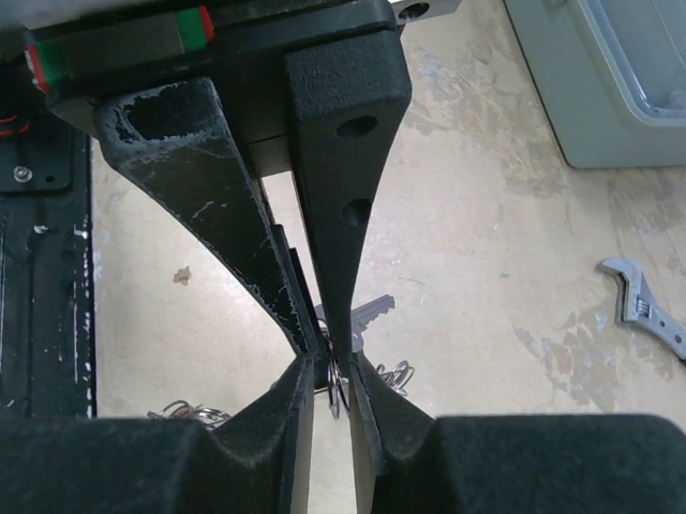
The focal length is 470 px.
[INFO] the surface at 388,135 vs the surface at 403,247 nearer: surface at 388,135
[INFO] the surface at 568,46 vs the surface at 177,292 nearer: surface at 177,292
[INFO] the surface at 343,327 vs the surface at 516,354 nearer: surface at 343,327
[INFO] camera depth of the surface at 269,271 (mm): 125
